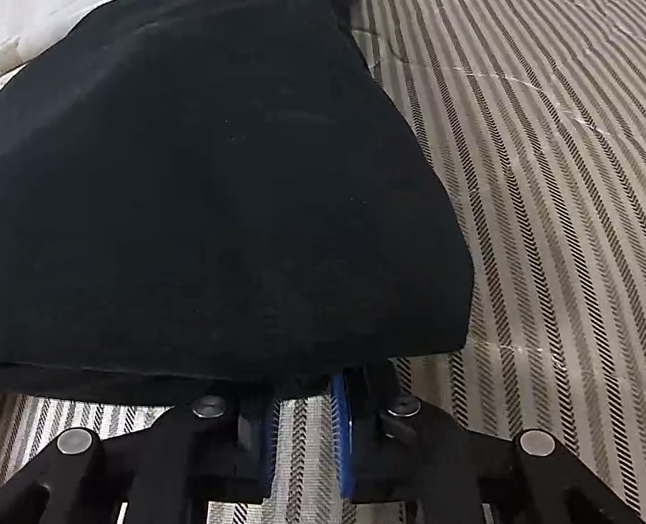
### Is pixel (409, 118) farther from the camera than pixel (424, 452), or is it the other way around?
Pixel (409, 118).

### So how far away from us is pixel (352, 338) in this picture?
9.2cm.

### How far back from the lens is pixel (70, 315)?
10.4cm.

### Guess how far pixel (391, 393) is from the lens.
8.8cm.

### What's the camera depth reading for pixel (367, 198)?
10.4cm.

